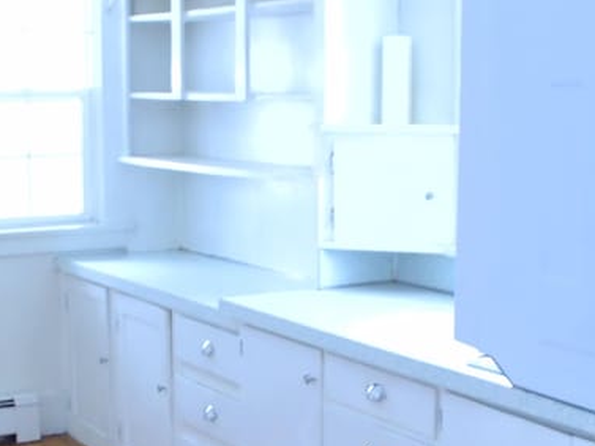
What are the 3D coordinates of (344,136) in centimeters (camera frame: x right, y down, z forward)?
(15, -27, 382)

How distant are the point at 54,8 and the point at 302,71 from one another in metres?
1.36

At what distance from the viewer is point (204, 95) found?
460 centimetres

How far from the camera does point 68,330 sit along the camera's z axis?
5.13 m

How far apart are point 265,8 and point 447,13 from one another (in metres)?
0.74

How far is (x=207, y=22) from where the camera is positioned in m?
4.99

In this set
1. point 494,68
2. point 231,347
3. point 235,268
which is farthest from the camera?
point 235,268

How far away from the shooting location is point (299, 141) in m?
4.49

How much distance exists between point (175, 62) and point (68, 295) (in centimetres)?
113

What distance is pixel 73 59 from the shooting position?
17.1ft

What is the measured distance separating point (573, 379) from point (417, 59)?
3300mm

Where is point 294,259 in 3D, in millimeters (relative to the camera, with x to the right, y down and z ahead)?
(-12, 137, 4522)

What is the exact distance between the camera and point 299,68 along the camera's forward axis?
14.5 ft

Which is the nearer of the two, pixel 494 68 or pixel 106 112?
pixel 494 68

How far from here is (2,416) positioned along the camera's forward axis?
198 inches

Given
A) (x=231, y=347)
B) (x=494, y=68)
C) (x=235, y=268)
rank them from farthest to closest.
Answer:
(x=235, y=268) > (x=231, y=347) > (x=494, y=68)

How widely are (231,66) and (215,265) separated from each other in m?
0.81

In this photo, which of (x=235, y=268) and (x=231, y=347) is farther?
(x=235, y=268)

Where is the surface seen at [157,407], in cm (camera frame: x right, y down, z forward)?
(-52, 68, 439)

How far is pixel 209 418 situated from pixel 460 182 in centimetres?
343

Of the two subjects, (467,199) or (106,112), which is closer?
(467,199)

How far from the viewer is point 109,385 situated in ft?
15.7

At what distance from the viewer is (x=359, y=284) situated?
4.06m
